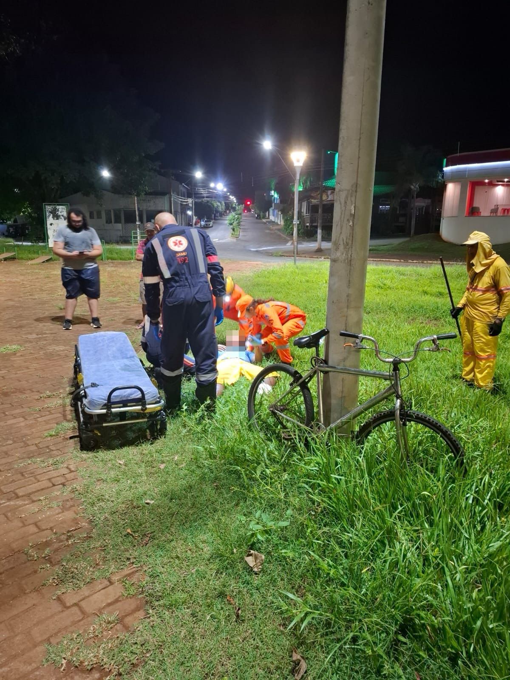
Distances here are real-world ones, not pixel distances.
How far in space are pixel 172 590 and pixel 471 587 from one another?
1.51m

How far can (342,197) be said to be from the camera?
10.0ft

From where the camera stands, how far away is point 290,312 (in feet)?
18.2

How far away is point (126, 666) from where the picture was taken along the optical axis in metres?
2.06

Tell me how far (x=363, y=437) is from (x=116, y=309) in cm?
813

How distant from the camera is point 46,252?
73.6 feet

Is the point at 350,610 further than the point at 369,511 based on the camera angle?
No

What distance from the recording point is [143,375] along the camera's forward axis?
4.24 meters

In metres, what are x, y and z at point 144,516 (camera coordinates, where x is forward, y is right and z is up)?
(3.04, -0.75, -1.19)

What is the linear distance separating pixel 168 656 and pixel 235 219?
53937 millimetres

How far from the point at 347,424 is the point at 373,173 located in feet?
5.83

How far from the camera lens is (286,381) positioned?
4133 millimetres

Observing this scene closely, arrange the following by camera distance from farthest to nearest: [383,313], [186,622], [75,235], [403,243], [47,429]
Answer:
[403,243]
[383,313]
[75,235]
[47,429]
[186,622]

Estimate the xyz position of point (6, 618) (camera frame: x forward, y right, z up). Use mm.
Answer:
(2328, -1286, -1440)

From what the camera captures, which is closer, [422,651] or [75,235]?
[422,651]

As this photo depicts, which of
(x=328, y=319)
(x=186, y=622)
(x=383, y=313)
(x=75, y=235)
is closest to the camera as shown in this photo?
(x=186, y=622)

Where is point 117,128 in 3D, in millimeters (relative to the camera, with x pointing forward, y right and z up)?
(33781, -10342, 15824)

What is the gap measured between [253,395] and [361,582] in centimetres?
200

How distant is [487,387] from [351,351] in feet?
8.30

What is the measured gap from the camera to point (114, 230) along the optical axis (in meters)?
40.8

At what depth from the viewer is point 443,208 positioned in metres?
33.0

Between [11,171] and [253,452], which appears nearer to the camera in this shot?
[253,452]

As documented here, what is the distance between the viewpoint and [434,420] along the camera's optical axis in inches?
111
